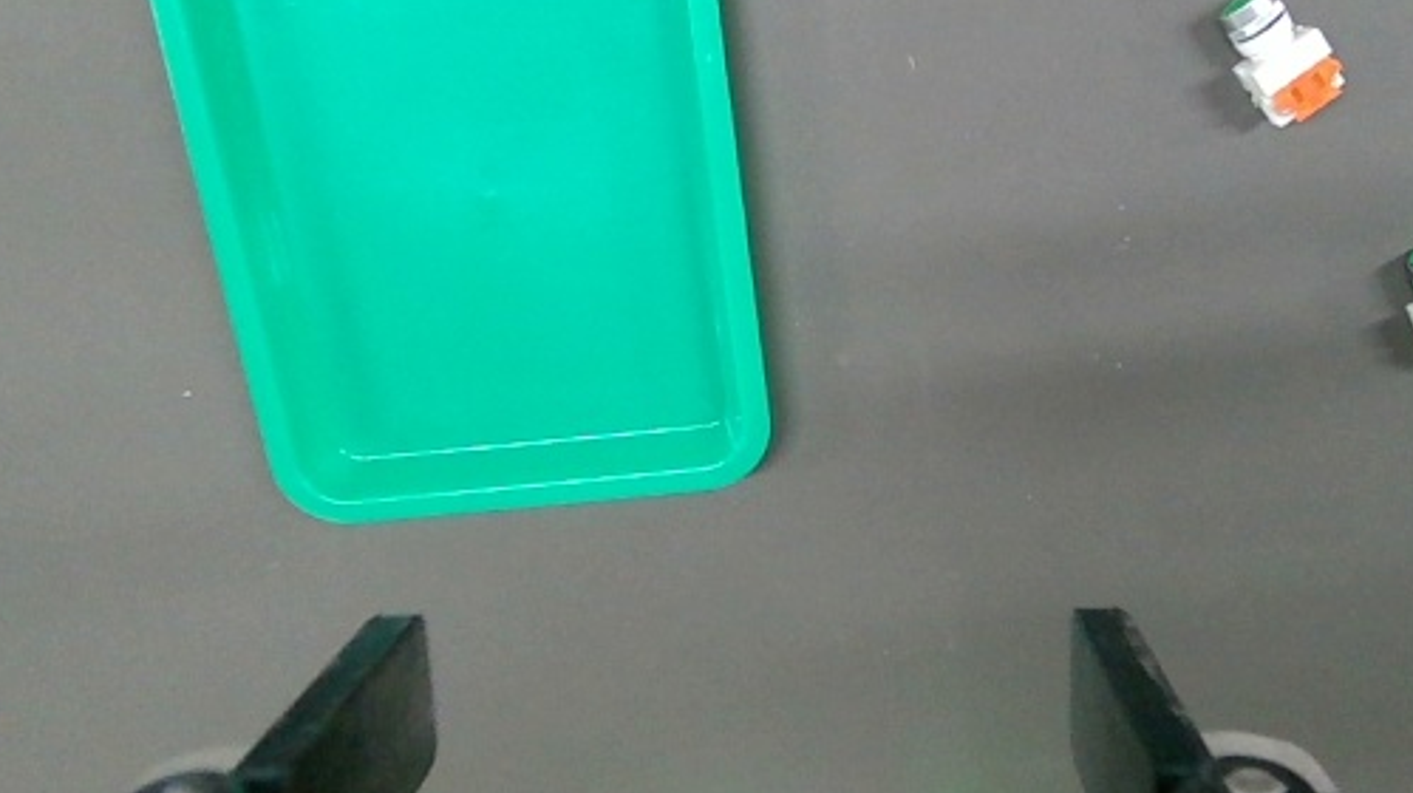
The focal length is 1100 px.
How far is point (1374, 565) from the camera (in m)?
0.63
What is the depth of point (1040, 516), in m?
0.62
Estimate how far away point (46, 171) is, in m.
0.56
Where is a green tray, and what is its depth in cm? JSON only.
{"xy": [448, 66], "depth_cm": 54.8}
